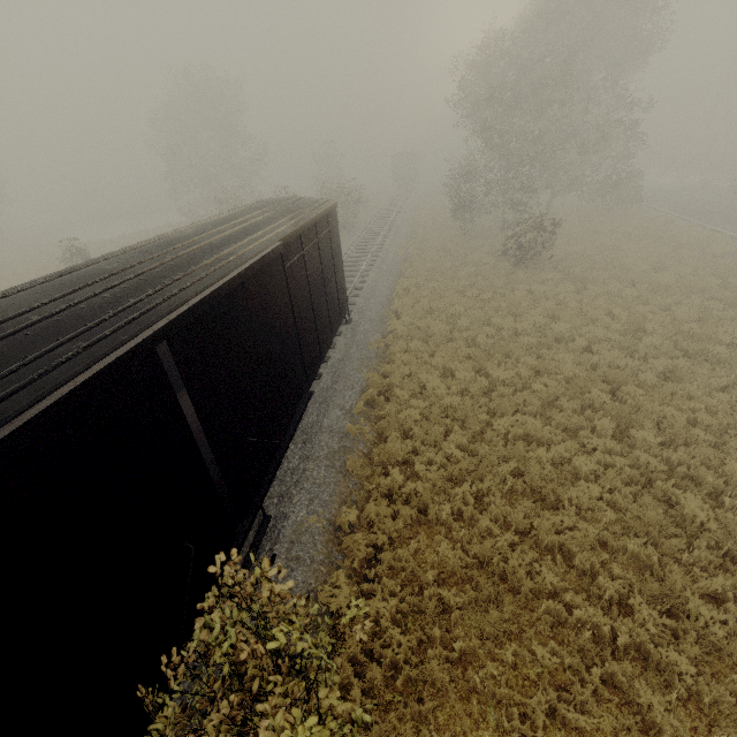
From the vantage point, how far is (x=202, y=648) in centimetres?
324

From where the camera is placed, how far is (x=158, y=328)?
12.6ft

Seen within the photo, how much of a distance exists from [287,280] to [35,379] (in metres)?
5.21

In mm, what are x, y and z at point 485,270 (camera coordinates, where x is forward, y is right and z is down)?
(20609, 6537, -5507)

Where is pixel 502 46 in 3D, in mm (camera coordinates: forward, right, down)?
(20703, 7537, -18083)

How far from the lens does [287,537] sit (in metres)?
7.18

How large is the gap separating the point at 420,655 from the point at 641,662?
330 centimetres

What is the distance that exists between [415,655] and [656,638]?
366 centimetres

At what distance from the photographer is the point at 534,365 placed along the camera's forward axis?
12.2m

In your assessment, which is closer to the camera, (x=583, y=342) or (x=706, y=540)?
(x=706, y=540)

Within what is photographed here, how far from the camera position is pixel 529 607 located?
6.26 meters

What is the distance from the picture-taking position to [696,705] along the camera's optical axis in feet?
16.6

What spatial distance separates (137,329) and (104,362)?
61cm

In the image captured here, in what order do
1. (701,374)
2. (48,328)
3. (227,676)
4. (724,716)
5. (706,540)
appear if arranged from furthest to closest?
(701,374)
(706,540)
(724,716)
(48,328)
(227,676)

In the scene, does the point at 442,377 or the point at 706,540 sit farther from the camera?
the point at 442,377

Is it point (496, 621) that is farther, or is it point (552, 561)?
point (552, 561)

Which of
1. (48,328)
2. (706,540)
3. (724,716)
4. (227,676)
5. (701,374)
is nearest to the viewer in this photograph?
(227,676)

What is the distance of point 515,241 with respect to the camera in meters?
20.5

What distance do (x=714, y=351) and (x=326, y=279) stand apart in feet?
40.3

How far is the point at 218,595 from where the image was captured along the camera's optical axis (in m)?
3.28

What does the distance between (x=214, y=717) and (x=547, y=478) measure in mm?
7547

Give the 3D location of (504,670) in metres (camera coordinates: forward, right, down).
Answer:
(5.55, 2.06, 4.56)
